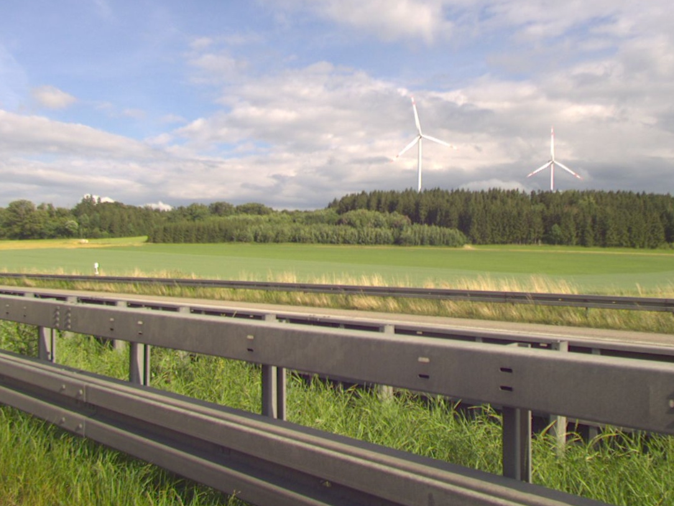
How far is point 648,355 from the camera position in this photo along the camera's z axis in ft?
33.8

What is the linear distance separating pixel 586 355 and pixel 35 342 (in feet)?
27.4

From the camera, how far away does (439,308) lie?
18.2 m

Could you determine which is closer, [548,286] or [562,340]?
[562,340]

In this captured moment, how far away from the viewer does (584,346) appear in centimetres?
1131

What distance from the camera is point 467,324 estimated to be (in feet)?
50.7

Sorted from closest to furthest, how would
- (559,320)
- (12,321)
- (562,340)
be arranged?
(12,321), (562,340), (559,320)

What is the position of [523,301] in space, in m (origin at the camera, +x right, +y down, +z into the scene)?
(4.98, 1.26, 16.52)

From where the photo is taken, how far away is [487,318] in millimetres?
16739

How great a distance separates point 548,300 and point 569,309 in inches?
22.0

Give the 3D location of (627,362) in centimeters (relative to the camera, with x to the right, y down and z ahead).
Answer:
(454, 166, 967)

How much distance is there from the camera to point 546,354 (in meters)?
10.5

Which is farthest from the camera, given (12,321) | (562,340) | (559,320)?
(559,320)

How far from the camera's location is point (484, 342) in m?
12.0

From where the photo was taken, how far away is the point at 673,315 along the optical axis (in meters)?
14.4

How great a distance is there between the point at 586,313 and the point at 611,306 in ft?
2.49

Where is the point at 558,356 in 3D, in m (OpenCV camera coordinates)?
(3.67, 1.67, 10.28)

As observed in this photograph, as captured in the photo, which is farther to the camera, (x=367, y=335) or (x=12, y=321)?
(x=367, y=335)

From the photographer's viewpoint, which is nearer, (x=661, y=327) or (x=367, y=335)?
(x=367, y=335)

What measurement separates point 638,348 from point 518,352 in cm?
220

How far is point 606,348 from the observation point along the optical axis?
11.2 meters

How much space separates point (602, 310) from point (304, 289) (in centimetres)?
996

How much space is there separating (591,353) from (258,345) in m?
5.91
